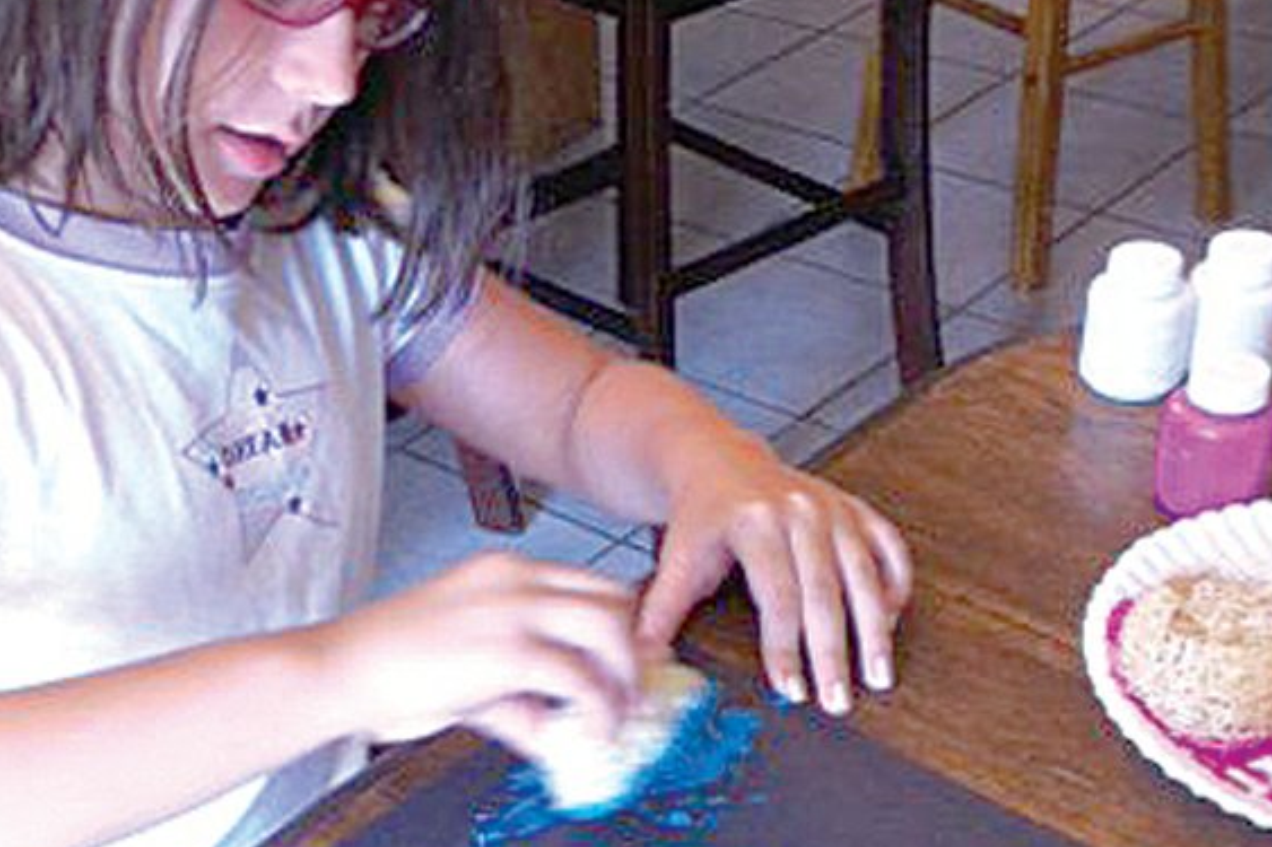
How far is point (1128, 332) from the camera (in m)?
1.083
